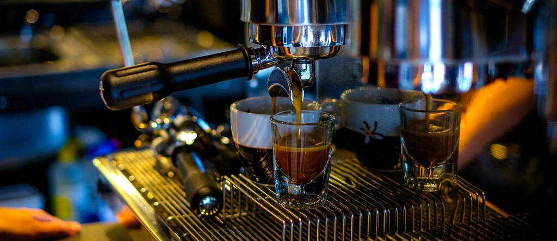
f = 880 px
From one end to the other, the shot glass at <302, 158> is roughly 0.071m.
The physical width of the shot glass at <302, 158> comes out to 0.041m.
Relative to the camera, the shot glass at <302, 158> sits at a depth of 0.631m.
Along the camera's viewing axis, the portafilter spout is 0.643m out.
